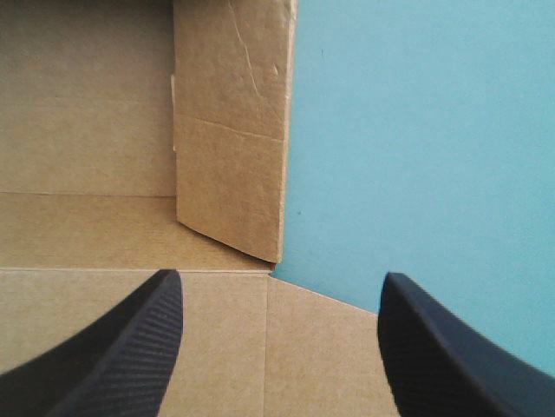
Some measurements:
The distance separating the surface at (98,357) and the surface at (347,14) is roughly 0.438 metres.
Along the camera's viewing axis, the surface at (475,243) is 0.384 metres out.
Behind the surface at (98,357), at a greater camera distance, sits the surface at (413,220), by 0.311 metres.
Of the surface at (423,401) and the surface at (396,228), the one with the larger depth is the surface at (396,228).
